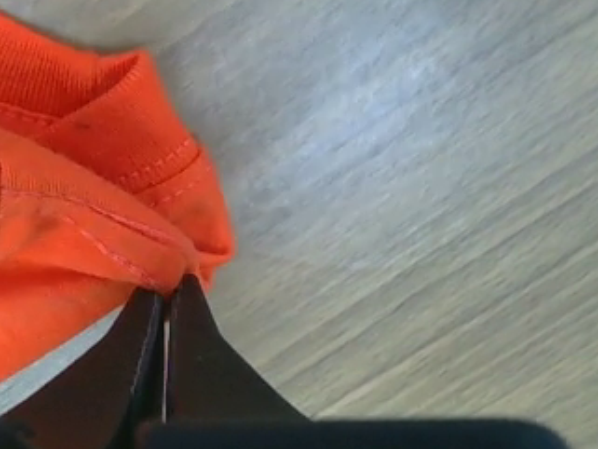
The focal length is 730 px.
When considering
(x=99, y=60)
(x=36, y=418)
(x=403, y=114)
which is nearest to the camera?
(x=36, y=418)

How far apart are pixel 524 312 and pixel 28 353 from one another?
117 millimetres

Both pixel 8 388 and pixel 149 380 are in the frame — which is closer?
pixel 149 380

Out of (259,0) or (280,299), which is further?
(280,299)

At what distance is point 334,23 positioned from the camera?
0.495 ft

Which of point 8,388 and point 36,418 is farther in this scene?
point 8,388

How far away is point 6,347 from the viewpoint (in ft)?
0.49

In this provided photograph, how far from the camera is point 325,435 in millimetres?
34

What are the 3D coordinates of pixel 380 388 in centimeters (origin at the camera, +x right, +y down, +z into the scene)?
(1.9, 4.0, 18.5)

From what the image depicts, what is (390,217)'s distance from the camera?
6.66 inches

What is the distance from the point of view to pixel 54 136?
0.14 m

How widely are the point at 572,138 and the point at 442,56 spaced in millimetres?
37

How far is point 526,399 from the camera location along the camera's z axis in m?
0.20

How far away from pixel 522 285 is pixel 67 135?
0.367 feet

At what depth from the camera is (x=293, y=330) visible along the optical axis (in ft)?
0.57

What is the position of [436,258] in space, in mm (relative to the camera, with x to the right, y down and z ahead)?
(31, 8, 176)

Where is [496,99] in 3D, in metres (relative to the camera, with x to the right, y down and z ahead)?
(0.042, -0.027, 0.165)

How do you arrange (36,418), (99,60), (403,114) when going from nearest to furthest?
(36,418) < (99,60) < (403,114)

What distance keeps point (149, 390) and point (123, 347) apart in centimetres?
1.7

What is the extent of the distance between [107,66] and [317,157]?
49mm

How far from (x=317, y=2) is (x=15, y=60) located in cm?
6.1

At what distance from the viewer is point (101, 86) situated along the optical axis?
0.14 m

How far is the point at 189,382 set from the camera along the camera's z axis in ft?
0.30
